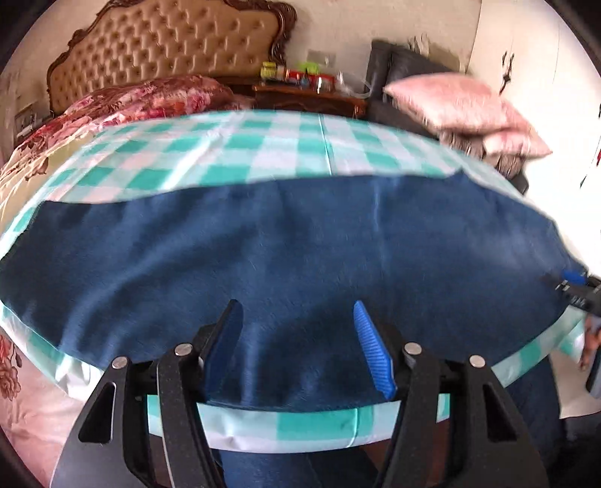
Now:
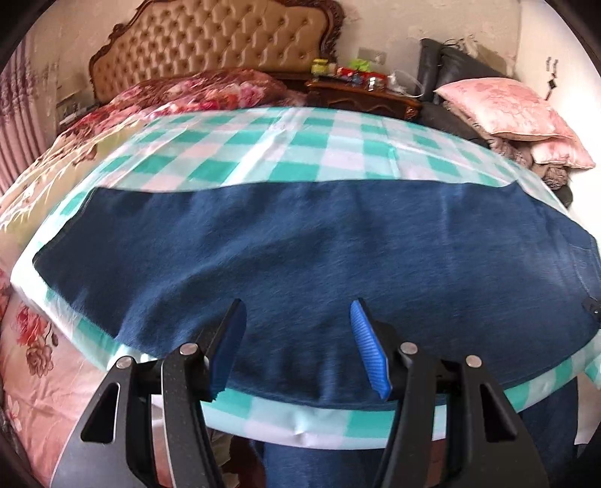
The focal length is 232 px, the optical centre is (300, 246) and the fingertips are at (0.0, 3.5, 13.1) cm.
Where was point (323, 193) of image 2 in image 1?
[248, 193]
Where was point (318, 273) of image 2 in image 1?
[238, 272]
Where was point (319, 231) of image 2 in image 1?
[240, 231]
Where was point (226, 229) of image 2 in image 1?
[154, 235]
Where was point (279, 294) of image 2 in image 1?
[201, 296]
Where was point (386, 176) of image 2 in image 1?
[319, 172]
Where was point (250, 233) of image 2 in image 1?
[174, 237]
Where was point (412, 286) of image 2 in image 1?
[338, 279]
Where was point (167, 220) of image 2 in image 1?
[103, 230]
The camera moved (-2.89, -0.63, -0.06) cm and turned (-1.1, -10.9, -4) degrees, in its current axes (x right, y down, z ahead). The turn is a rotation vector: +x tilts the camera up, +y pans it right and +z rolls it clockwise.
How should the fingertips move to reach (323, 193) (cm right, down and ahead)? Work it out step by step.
Same point in image 1: (248, 193)
Lens distortion: too large to triangulate
Estimated depth ≈ 23.2 cm
Right of the camera = (x − centre x) × depth ÷ focal length = (323 − 300) × 23.2 ÷ 232 = 2.3 cm
Down from the camera = (y − centre y) × depth ÷ focal length = (193 − 246) × 23.2 ÷ 232 = -5.3 cm
From the fingertips = (right, down, depth) − fingertips = (2.3, -5.3, 23.2) − (0.0, 3.5, 13.1) = (2.3, -8.8, 10.1) cm
Would the fingertips close on that exact spot? no
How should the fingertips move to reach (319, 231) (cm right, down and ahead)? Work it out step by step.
Same point in image 1: (240, 231)
Lens distortion: small
With the camera's turn undone = (240, 231) rotated by (1.1, 10.9, 4) degrees = (287, 225)
Parallax in x = 287 − 319 = -32 px
Pixels from centre = 287 − 300 = -13 px
Depth = (focal length × move right − pixels from centre × move ahead) ÷ parallax = (232 × (-2.89) − (-13) × (-0.06)) ÷ (-32) = (-670.48 − 0.78) ÷ (-32) = -671.26 ÷ (-32) = 21.0 cm
Right of the camera = (x − centre x) × depth ÷ focal length = (319 − 300) × 21.0 ÷ 232 = 1.7 cm
Down from the camera = (y − centre y) × depth ÷ focal length = (231 − 246) × 21.0 ÷ 232 = -1.4 cm
From the fingertips = (right, down, depth) − fingertips = (1.7, -1.4, 21.0) − (0.0, 3.5, 13.1) = (1.7, -4.9, 7.9) cm
Would the fingertips close on that exact spot? no
